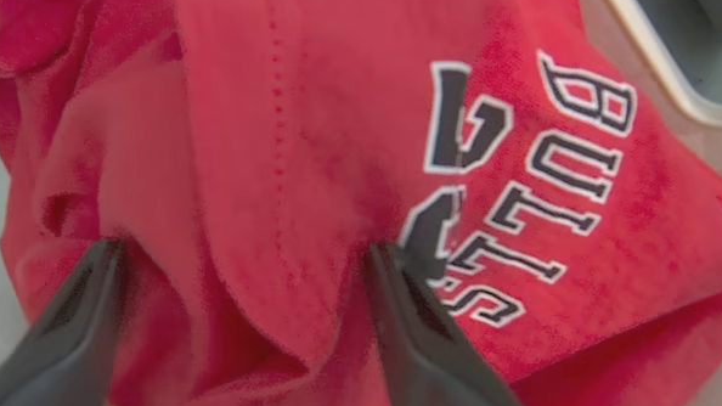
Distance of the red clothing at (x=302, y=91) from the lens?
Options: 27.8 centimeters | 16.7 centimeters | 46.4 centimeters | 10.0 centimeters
10.0 centimeters
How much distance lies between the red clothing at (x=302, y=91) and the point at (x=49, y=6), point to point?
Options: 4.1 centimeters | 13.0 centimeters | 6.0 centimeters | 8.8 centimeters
6.0 centimeters
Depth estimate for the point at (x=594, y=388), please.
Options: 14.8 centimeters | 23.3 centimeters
14.8 centimeters
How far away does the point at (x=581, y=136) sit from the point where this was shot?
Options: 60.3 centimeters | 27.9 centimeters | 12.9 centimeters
12.9 centimeters
